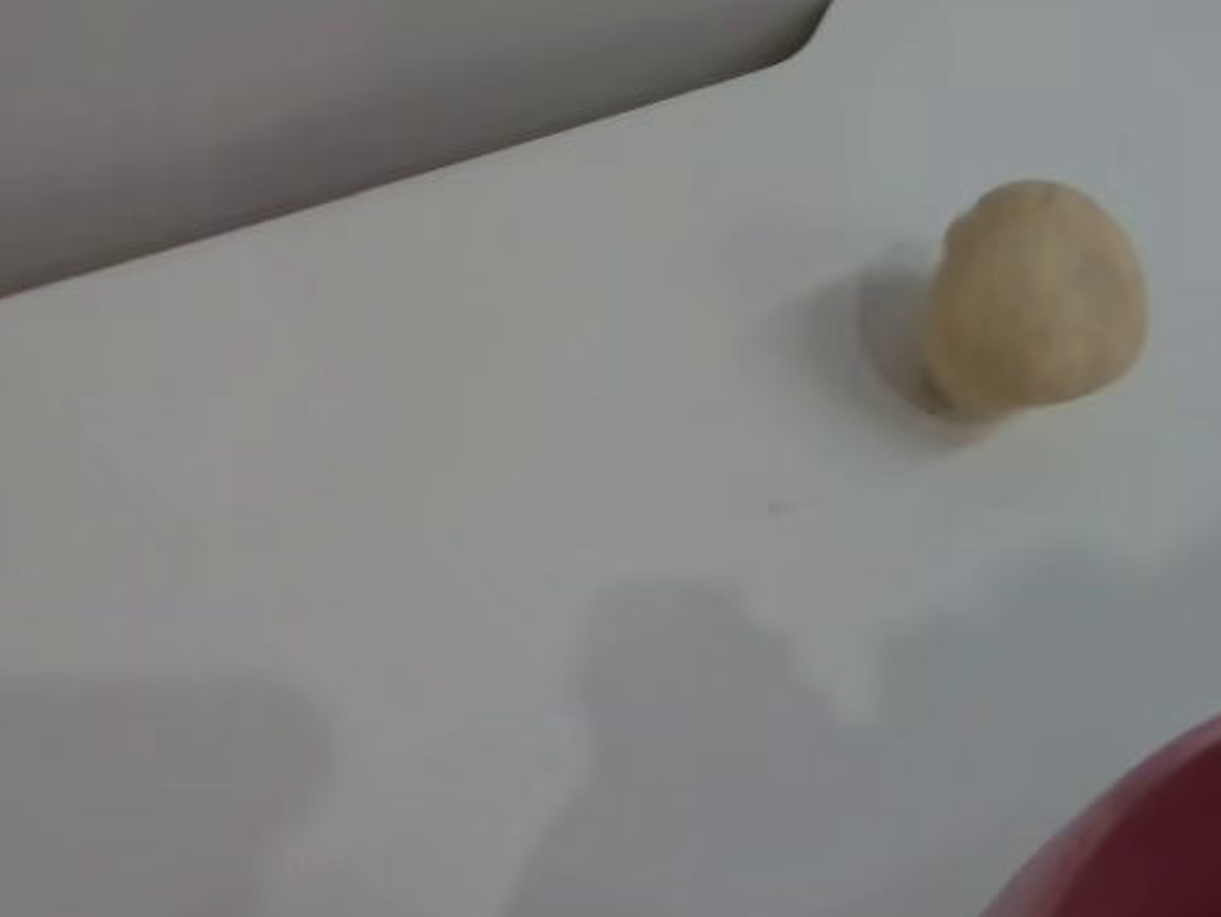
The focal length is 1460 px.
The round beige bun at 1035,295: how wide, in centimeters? 5.6 centimeters
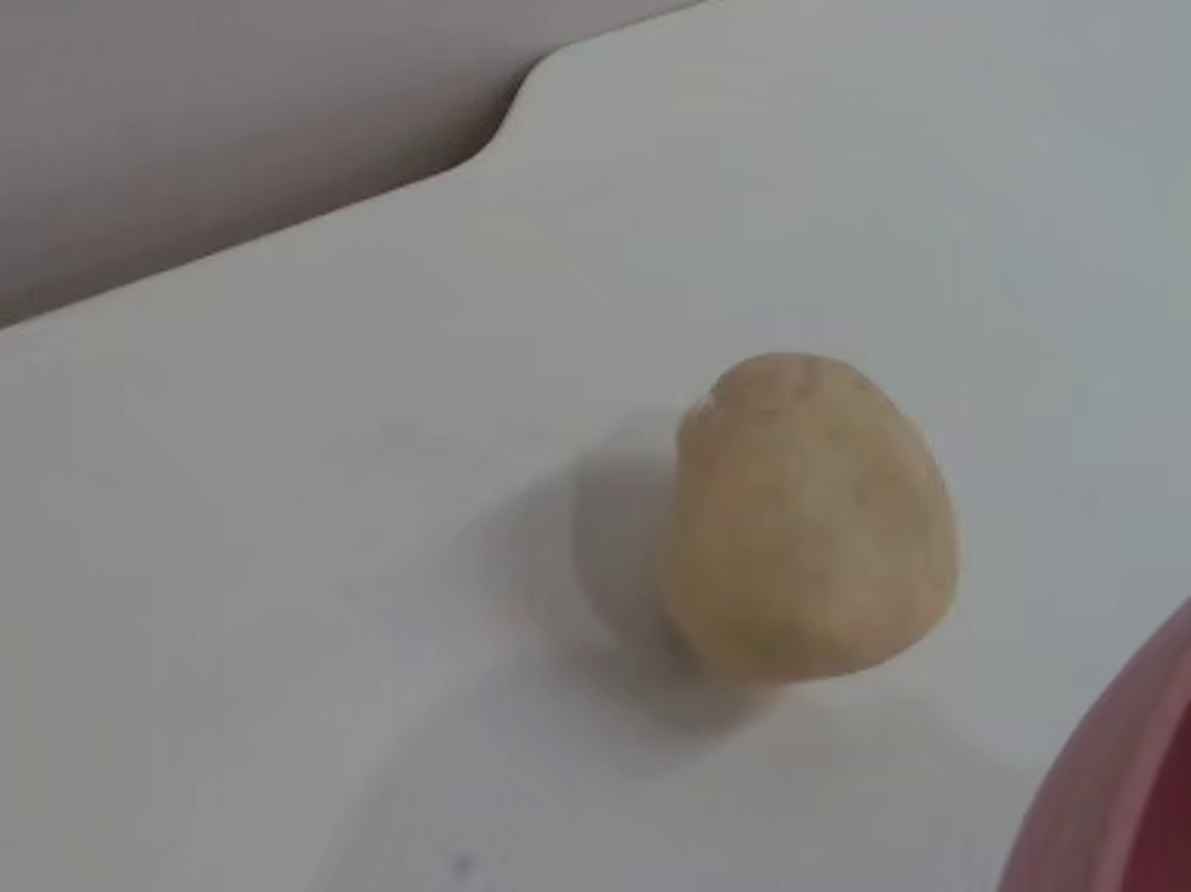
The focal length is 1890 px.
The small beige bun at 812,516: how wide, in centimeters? 5.4 centimeters
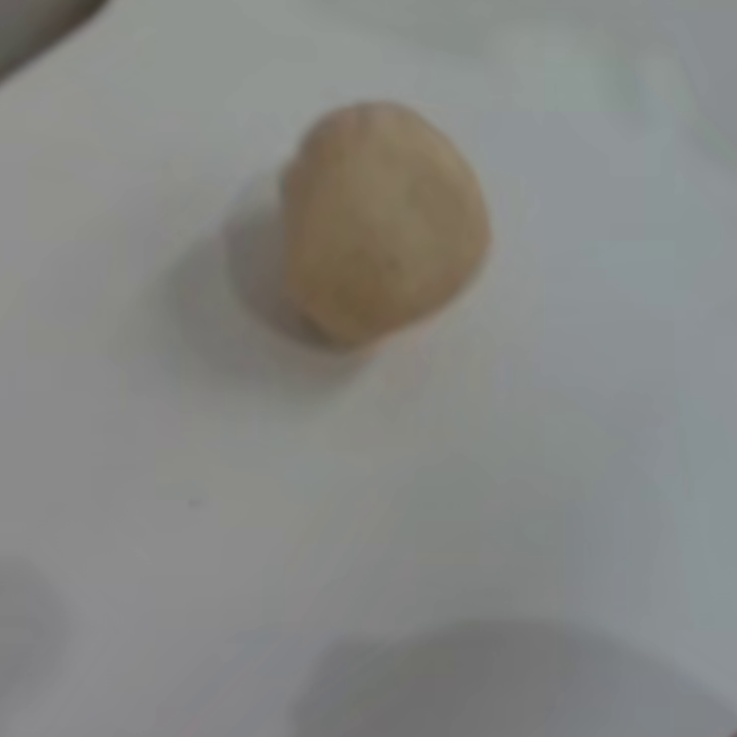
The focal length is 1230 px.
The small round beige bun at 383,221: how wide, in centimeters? 5.4 centimeters
